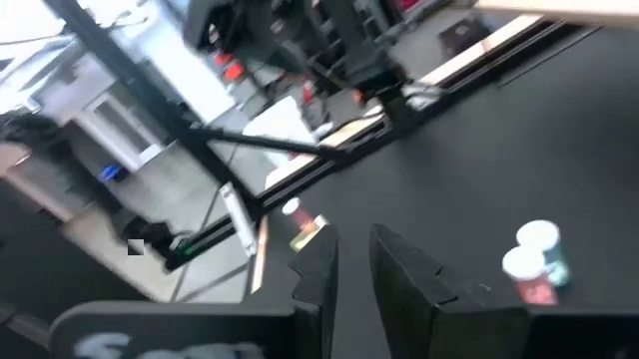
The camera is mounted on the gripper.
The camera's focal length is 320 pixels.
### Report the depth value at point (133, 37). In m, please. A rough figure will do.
4.55m

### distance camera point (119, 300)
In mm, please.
2056mm

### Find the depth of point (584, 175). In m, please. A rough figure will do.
0.34m

